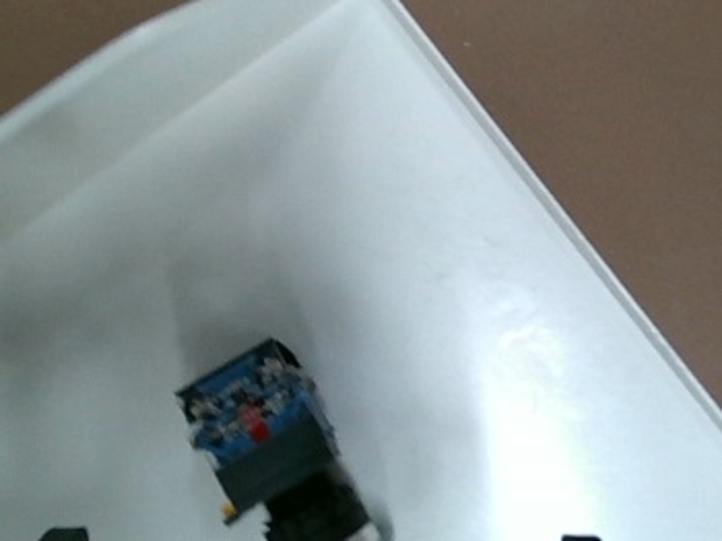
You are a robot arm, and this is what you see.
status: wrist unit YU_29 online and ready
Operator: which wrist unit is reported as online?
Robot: wrist unit YU_29
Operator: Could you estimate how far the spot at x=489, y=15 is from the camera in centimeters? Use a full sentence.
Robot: From the lens, the spot at x=489, y=15 is about 30.3 cm away.
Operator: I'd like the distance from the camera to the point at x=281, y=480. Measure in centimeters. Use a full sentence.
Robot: The range from the camera to the point at x=281, y=480 is 22.8 cm.
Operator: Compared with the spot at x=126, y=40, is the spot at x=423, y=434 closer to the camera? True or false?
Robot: False
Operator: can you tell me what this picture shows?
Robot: a blurry view down into a mostly empty white tray holding a small dark box with a colourful picture on it, next to a black object.
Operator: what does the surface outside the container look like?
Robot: it's a plain brown surface.
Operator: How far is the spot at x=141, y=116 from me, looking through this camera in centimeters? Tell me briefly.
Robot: The spot at x=141, y=116 is at a depth of 26.2 cm.
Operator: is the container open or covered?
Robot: open
